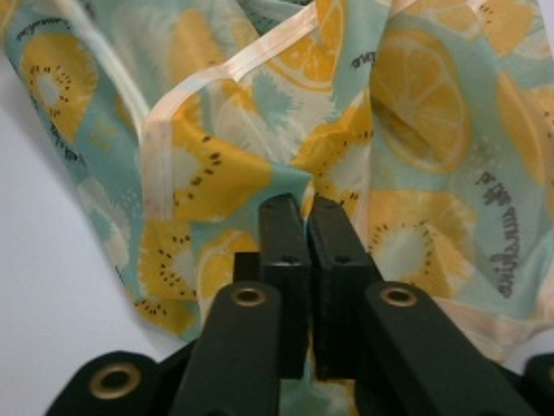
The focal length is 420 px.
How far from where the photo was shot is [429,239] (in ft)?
0.45

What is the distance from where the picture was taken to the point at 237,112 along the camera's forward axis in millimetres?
99

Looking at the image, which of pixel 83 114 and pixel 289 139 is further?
pixel 83 114

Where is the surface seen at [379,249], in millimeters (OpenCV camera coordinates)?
(36, 15, 149)

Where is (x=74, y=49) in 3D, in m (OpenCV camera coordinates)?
(-0.073, -0.057, 0.145)

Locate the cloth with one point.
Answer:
[431,95]

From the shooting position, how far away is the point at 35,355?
149mm

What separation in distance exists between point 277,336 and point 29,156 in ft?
0.65

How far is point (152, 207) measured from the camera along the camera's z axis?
0.10m

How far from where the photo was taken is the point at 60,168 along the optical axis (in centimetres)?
20.2

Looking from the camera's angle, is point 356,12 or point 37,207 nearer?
point 356,12

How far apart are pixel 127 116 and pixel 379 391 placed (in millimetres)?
101

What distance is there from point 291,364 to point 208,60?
0.08 metres

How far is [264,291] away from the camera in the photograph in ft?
0.23

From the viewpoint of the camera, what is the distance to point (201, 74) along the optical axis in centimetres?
10.2

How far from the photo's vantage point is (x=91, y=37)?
0.420ft

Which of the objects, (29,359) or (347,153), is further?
(29,359)

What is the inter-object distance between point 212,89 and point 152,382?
0.221 feet
